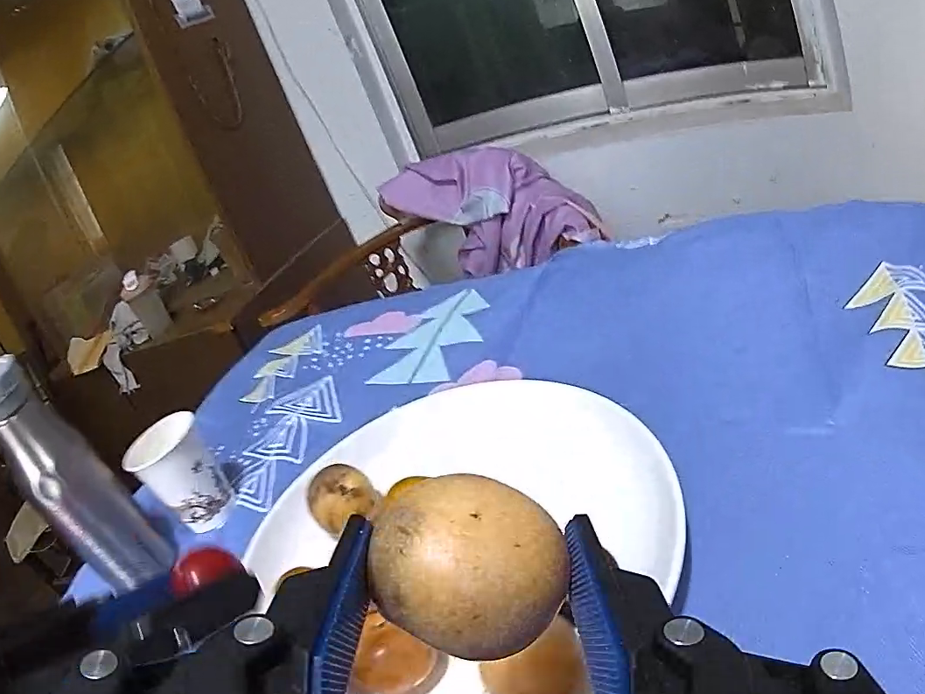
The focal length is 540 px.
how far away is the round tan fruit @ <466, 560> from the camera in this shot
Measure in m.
Approx. 0.102 metres.

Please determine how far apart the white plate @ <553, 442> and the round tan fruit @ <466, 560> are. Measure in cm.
Approx. 22.8 centimetres.

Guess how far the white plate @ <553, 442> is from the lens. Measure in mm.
Approx. 324 millimetres.

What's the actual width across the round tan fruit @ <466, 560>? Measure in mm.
Approx. 43 millimetres.

